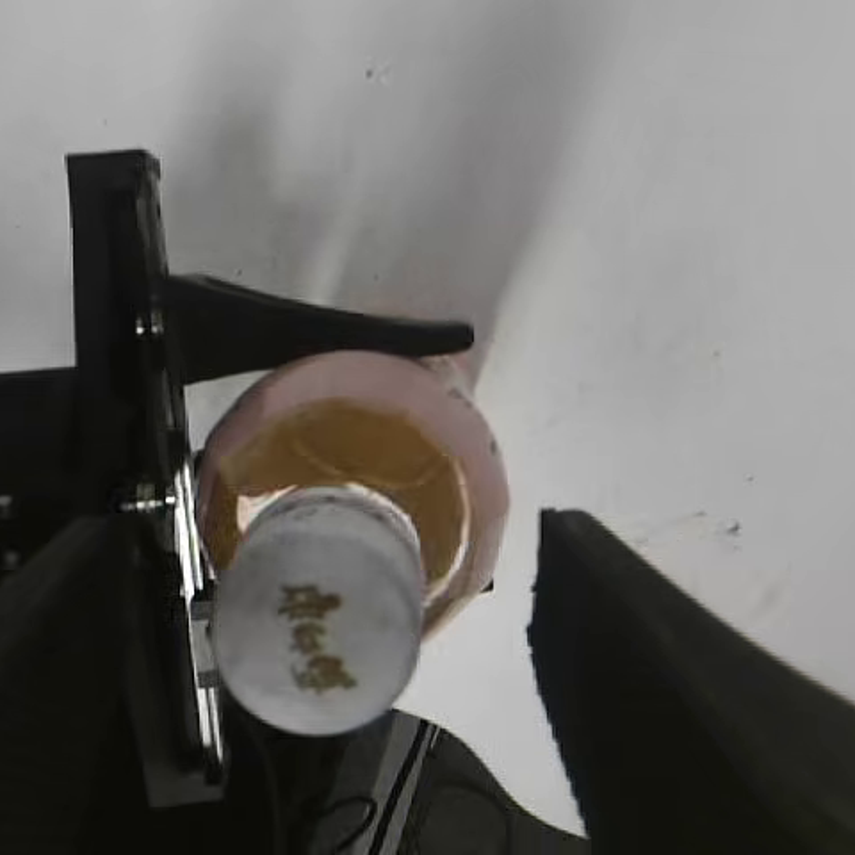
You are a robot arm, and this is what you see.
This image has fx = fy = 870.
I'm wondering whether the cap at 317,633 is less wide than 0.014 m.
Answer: no
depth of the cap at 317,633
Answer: ~0.11 m
